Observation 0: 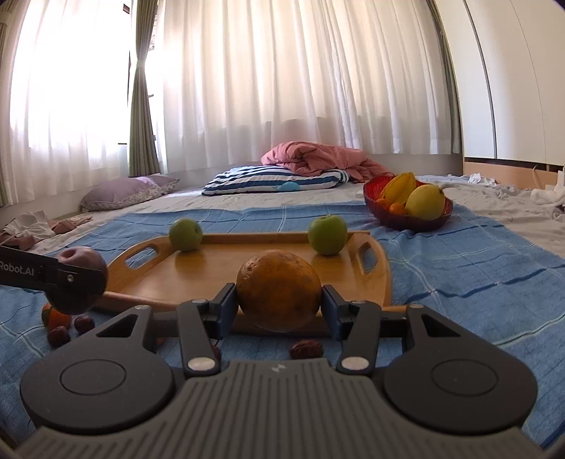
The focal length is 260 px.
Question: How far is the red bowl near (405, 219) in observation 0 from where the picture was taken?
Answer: 47.5 cm

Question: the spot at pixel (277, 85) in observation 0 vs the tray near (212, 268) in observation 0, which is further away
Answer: the spot at pixel (277, 85) in observation 0

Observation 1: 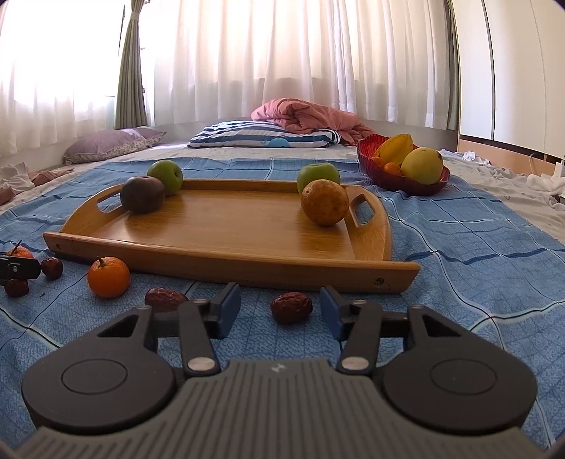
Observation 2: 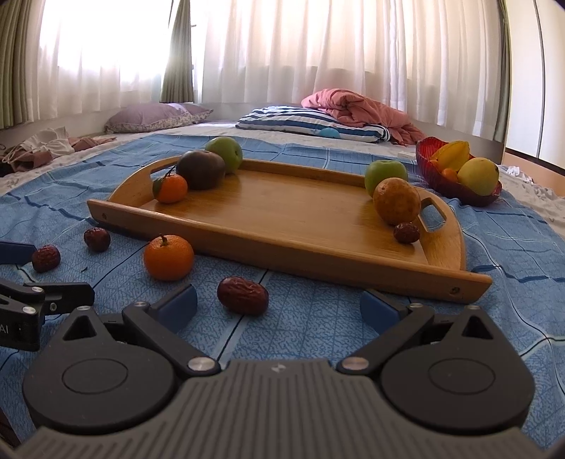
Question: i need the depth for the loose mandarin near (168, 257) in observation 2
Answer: 16.0 cm

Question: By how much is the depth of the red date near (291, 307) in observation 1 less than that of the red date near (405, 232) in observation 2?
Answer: 6.8 cm

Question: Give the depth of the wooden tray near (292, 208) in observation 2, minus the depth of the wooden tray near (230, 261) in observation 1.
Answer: 10.0 cm

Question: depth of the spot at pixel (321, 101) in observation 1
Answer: 156.2 cm

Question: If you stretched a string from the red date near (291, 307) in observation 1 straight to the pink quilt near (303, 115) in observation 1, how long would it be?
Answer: 109.8 cm

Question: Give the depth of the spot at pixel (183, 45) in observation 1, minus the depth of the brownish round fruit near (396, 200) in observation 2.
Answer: 116.8 cm

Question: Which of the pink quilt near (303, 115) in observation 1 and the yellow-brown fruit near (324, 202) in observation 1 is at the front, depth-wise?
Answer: the yellow-brown fruit

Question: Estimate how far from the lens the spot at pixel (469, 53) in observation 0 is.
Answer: 98.6 cm

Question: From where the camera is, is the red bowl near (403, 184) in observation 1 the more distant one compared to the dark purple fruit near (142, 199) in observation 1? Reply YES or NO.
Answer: YES

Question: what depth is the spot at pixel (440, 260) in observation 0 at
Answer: 32.6 cm

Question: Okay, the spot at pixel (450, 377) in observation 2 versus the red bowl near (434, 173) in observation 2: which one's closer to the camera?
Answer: the spot at pixel (450, 377) in observation 2

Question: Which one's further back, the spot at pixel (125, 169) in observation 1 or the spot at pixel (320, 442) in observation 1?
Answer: the spot at pixel (125, 169) in observation 1

